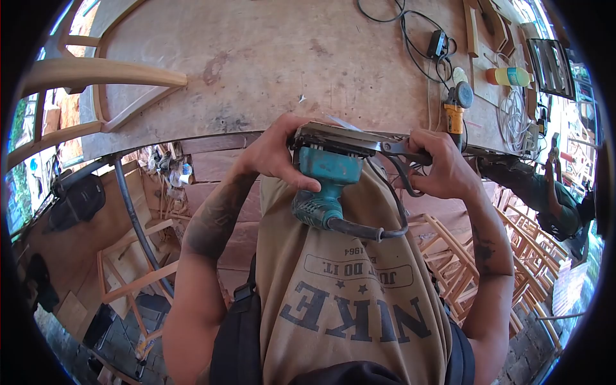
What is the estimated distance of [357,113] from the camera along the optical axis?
0.539 metres

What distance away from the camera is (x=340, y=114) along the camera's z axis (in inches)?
21.18

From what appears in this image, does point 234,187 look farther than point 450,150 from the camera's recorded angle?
Yes

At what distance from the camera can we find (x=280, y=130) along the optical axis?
0.251 m

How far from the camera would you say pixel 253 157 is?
269 millimetres

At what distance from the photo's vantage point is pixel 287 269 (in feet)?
0.730

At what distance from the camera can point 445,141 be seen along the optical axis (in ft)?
0.740

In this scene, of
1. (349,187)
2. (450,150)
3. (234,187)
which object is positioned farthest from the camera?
(349,187)

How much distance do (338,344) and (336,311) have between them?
1.51 inches

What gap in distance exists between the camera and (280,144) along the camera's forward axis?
0.837ft

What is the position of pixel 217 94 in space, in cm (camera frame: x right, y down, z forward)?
(-26.9, -27.7, 48.0)

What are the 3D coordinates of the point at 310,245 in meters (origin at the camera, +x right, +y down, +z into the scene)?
(0.000, 0.076, 0.262)

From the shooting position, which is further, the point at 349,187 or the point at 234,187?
the point at 349,187

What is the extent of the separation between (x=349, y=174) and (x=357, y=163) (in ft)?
0.063

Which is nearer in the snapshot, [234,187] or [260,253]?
[260,253]

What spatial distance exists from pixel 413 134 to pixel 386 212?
0.125 metres

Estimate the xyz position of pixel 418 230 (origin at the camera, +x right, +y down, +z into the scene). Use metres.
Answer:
(1.031, 0.388, 1.640)

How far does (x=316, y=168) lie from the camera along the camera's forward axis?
0.241 meters

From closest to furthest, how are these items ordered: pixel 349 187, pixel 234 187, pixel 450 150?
pixel 450 150 → pixel 234 187 → pixel 349 187

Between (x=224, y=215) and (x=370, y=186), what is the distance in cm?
25.2

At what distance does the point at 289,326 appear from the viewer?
0.530 feet

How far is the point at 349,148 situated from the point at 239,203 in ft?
0.686

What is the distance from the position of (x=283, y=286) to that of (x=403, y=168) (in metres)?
0.222
